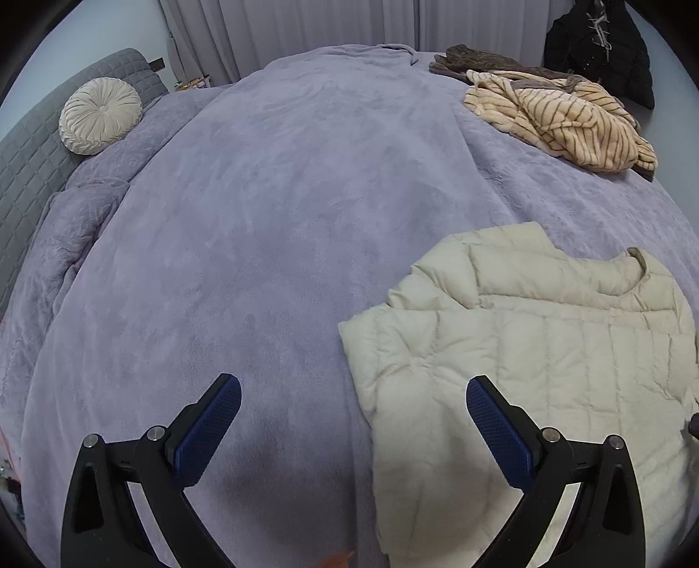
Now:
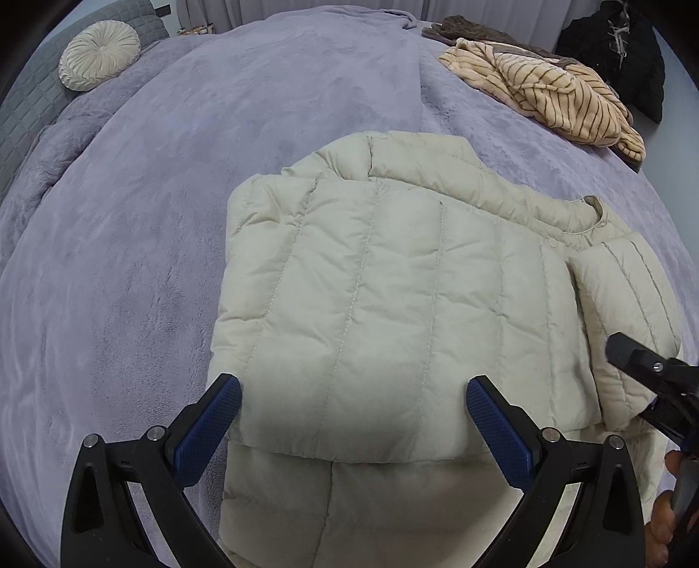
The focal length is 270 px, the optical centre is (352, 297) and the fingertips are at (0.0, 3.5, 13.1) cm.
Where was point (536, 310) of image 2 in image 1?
[610, 391]
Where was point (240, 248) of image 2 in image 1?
[388, 403]
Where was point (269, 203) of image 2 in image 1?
[402, 349]
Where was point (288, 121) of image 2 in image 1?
[358, 212]
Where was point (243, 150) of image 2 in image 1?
[326, 258]
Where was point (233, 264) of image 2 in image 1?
[385, 420]
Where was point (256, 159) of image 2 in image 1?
[345, 270]
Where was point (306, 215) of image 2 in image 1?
[435, 354]
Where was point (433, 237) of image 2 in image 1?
[542, 357]
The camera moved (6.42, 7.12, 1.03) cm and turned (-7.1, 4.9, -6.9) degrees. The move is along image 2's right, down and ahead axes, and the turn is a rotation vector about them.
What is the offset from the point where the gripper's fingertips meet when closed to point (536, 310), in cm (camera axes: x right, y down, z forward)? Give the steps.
Same point in image 1: (610, 391)
Lens distortion: too large to triangulate
Depth ≈ 14.0 cm
Right of the camera ≈ 11.5 cm
Down from the camera ≈ 0.8 cm
Offset = (right, down, depth) - fingertips = (11.5, 0.8, 14.0) - (0.0, 3.5, 13.1) = (11.5, -2.7, 0.9) cm
Would closing now pinch that exact spot? no
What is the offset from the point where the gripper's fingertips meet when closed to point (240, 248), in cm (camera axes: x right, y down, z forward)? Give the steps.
Same point in image 1: (388, 403)
Lens distortion: too large to triangulate
Depth ≈ 14.4 cm
Right of the camera ≈ -6.5 cm
Down from the camera ≈ -2.8 cm
Offset = (right, down, depth) - fingertips = (-6.5, -2.8, 14.4) - (0.0, 3.5, 13.1) = (-6.5, -6.3, 1.3) cm
Would closing now pinch that exact spot? no
